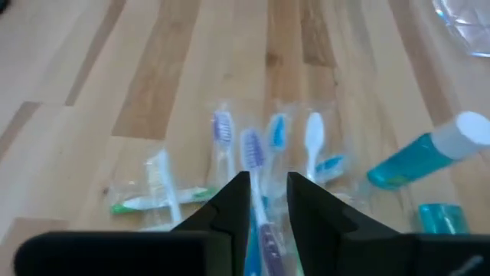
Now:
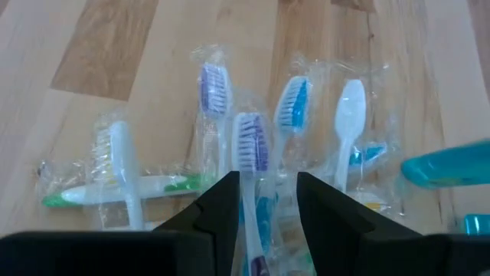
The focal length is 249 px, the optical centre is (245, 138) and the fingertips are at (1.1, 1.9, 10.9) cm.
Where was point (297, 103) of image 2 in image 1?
[278, 130]
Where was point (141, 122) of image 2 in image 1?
[174, 153]
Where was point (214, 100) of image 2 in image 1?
[223, 133]
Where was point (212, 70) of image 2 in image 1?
[220, 114]
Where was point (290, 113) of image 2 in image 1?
[274, 137]
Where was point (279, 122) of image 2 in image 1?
[268, 144]
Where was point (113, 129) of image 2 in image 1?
[159, 154]
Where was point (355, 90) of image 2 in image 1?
[315, 118]
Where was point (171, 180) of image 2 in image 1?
[197, 191]
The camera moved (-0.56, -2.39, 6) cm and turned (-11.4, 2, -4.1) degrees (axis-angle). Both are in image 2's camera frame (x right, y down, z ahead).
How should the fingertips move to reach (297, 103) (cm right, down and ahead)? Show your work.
Match in image 1: (278, 130)
Lens distortion: small
Corrected for the turn = (278, 130) rotated by (11.4, -2, 4.1) degrees = (272, 82)
Parallax in x = 272 - 297 = -25 px
Pixels from centre = 272 - 245 = 27 px
Depth = (focal length · move right - pixels from centre · move ahead) / parallax = (249 · (-0.56) - 27 · 6) / (-25) = (-139.44 - 162) / (-25) = -301.44 / (-25) = 12.1 cm
Right of the camera = (x - centre x) · depth / focal length = (297 - 245) · 12.1 / 249 = 2.5 cm
Down from the camera = (y - centre y) · depth / focal length = (103 - 138) · 12.1 / 249 = -1.7 cm
From the fingertips = (right, down, depth) - fingertips = (2.5, -1.7, 12.1) - (1.1, 1.9, 10.9) = (1.4, -3.6, 1.2) cm
Between the fingers? no
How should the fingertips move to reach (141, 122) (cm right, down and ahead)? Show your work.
Match in image 1: (174, 153)
Lens distortion: small
Corrected for the turn = (174, 153) rotated by (11.4, -2, 4.1) degrees = (165, 98)
Parallax in x = 165 - 141 = 24 px
Pixels from centre = 165 - 245 = -80 px
Depth = (focal length · move right - pixels from centre · move ahead) / parallax = (249 · (-0.56) - (-80) · 6) / 24 = (-139.44 - (-480)) / 24 = 340.56 / 24 = 14.2 cm
Right of the camera = (x - centre x) · depth / focal length = (141 - 245) · 14.2 / 249 = -5.9 cm
Down from the camera = (y - centre y) · depth / focal length = (122 - 138) · 14.2 / 249 = -0.9 cm
From the fingertips = (right, down, depth) - fingertips = (-5.9, -0.9, 14.2) - (1.1, 1.9, 10.9) = (-7.0, -2.8, 3.3) cm
Between the fingers? no
